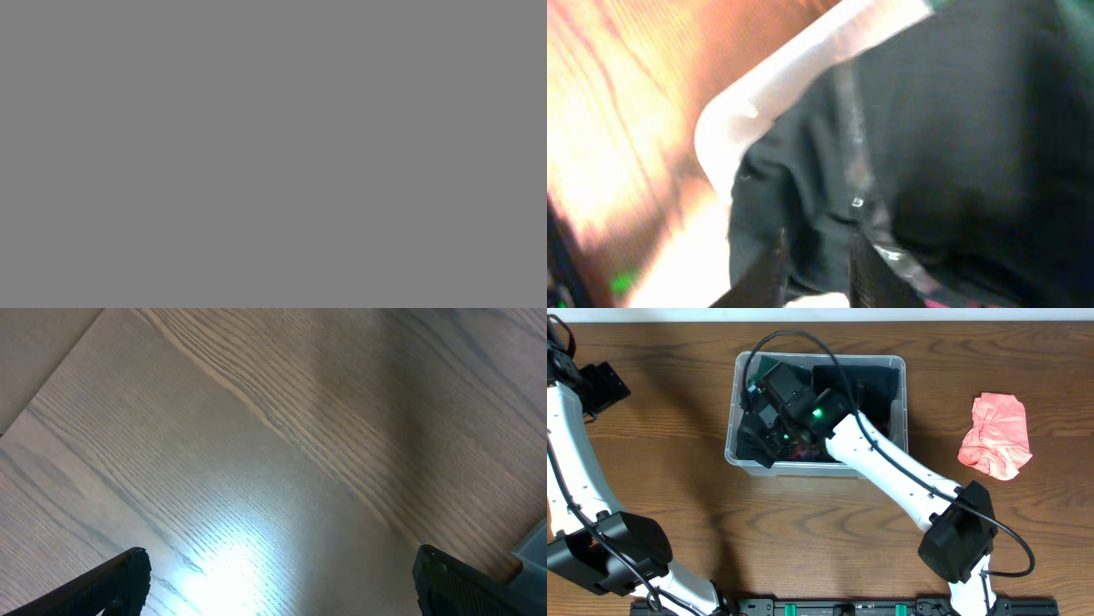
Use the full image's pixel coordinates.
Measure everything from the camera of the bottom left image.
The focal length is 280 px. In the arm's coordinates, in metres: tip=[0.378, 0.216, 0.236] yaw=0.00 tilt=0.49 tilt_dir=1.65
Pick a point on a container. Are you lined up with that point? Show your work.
Container: pixel (533, 543)
Spot straight below the gripper: (283, 496)
Offset right in the image ≈ 0.290 m
Offset up in the image ≈ -0.049 m
Image right, in the arm's axes = (cos(yaw), sin(yaw)) = (cos(0.00), sin(0.00)) = (1.000, 0.000)
Image up, in the arm's axes = (-sin(yaw), cos(yaw)) = (0.000, 1.000)
Move = offset right × image right + offset up × image up = 0.290 × (1.000, 0.000) + (-0.049) × (0.000, 1.000) = (0.290, -0.049) m
Goal = tip + move = (0.378, 0.216) + (0.290, -0.049) = (0.668, 0.167) m
Length of the move = √(0.290² + (-0.049)²) = 0.294 m
Lined up (within 0.02 m)? 0.294 ≥ 0.02, so no
